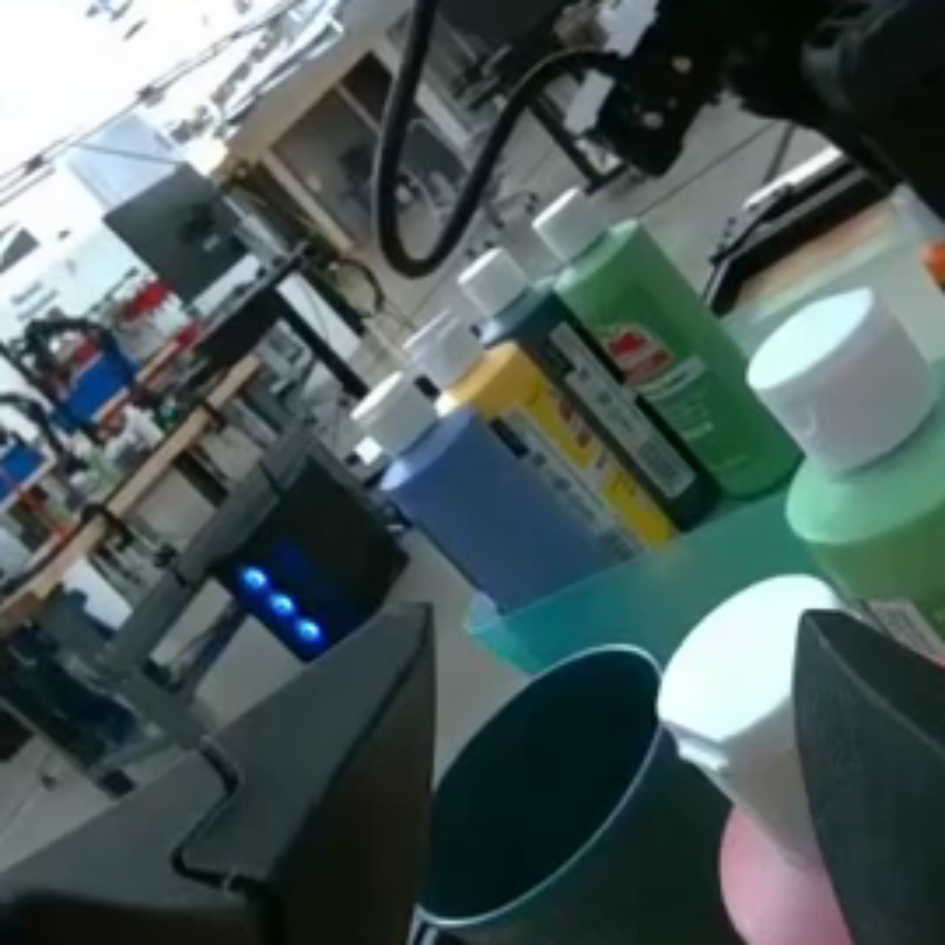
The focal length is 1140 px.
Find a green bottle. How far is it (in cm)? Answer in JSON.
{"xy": [621, 288], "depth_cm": 49.8}
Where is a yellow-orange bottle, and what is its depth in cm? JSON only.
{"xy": [491, 383], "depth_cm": 47.9}
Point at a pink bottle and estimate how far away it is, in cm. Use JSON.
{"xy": [722, 698], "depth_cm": 13.1}
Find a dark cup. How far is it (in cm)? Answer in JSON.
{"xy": [551, 904], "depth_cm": 23.2}
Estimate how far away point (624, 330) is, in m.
0.506
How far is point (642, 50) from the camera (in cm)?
35.3
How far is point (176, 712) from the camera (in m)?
3.127
